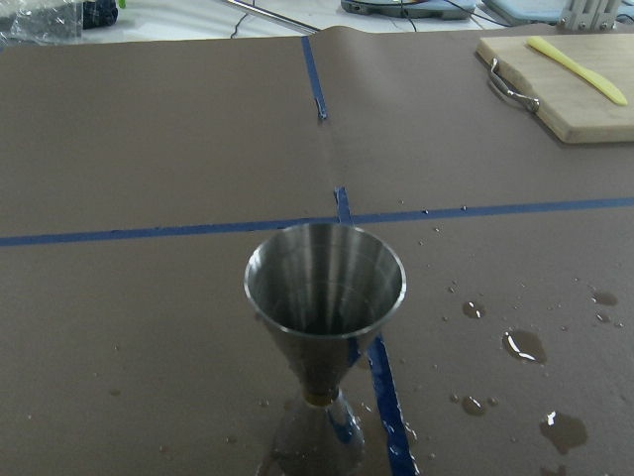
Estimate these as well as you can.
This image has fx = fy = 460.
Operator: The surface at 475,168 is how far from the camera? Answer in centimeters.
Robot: About 38.7 centimeters
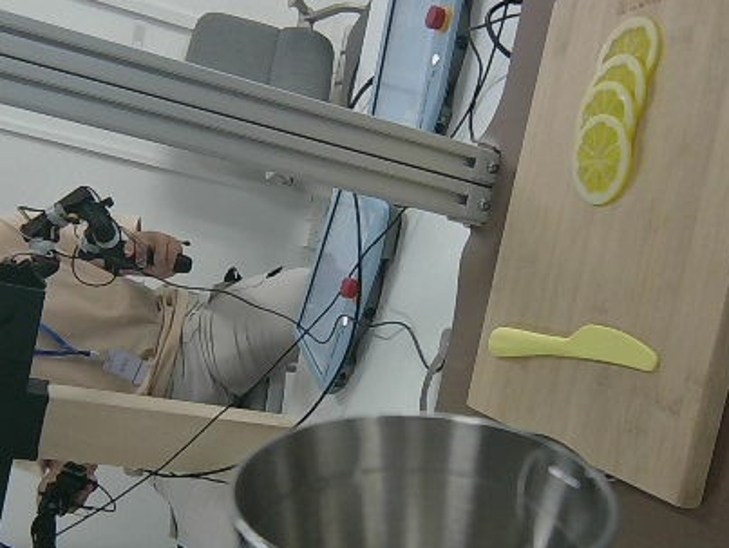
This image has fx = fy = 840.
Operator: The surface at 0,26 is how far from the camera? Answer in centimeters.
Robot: About 57.6 centimeters
